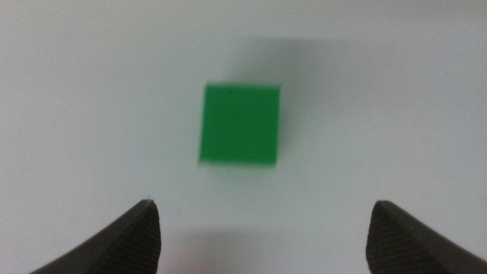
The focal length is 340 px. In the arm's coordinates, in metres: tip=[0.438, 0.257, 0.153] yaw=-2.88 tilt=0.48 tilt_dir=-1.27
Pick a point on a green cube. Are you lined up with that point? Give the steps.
Green cube: at (240, 114)
Spot straight below the gripper: (256, 201)
Offset right in the picture ≈ -0.011 m
Offset up in the picture ≈ 0.056 m
Picture right, in the arm's axes = (cos(yaw), sin(yaw)) = (cos(-2.88), sin(-2.88)) = (-0.966, -0.259)
Picture up, in the arm's axes = (-sin(yaw), cos(yaw)) = (0.259, -0.966)
Move = offset right × picture right + offset up × picture up = -0.011 × (-0.966, -0.259) + 0.056 × (0.259, -0.966) = (0.025, -0.051) m
New position = tip + move = (0.438, 0.257) + (0.025, -0.051) = (0.463, 0.206) m
Distance to move = √(0.025² + (-0.051)²) = 0.057 m
Lined up (within 0.02 m)? 0.057 ≥ 0.02, so no
